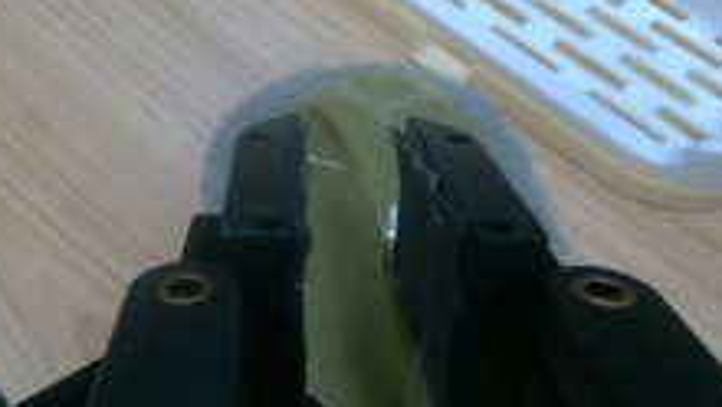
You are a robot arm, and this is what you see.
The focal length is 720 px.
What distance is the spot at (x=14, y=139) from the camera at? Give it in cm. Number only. 18.1
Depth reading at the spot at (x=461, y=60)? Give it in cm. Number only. 20.1
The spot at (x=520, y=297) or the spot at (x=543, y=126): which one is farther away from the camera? spot at (x=543, y=126)
